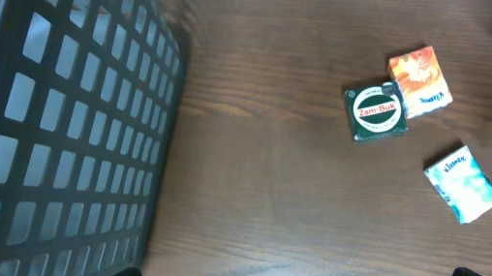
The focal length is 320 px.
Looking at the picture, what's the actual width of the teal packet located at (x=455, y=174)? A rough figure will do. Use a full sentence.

From the image, the width of the teal packet located at (x=455, y=174) is estimated at 5 cm.

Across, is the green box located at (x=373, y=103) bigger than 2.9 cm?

yes

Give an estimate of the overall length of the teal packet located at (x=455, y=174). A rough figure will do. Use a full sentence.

Taking its longest dimension, the teal packet located at (x=455, y=174) measures about 7 cm.

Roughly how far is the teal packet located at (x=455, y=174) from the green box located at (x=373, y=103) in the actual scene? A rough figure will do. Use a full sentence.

The Euclidean distance from the teal packet located at (x=455, y=174) to the green box located at (x=373, y=103) measures 12 cm.

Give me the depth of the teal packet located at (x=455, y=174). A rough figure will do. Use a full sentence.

Measured from the camera, the teal packet located at (x=455, y=174) is 35 cm away.

